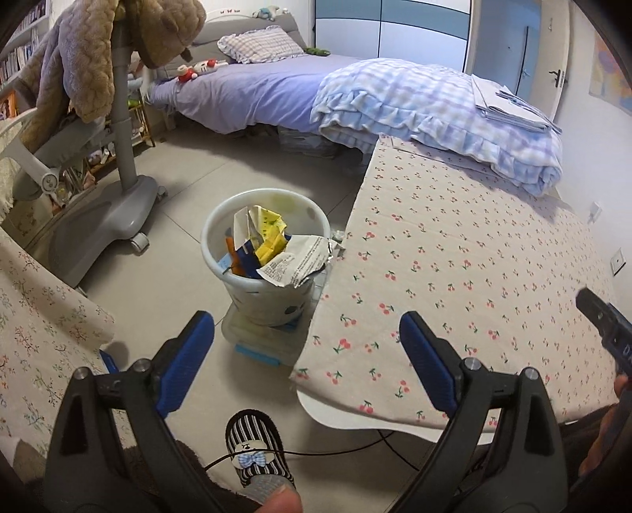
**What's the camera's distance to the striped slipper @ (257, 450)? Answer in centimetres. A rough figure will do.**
31

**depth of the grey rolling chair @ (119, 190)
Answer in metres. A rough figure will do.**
0.77

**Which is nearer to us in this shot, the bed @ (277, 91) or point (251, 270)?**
point (251, 270)

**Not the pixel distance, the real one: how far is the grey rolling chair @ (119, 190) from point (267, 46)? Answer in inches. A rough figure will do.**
55

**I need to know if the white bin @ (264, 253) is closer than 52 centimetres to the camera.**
yes

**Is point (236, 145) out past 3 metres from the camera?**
no

